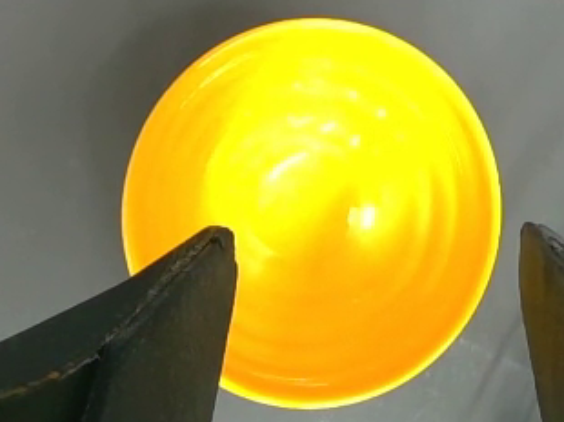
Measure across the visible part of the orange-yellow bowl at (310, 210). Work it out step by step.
Physical span ≈ 12.3 cm
Edge pixels: (198, 58), (437, 358)
Span in pixels = sqrt((437 - 198)^2 + (358 - 58)^2) = 384 px
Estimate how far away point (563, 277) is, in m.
0.113
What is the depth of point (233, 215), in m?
0.251
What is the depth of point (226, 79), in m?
0.225
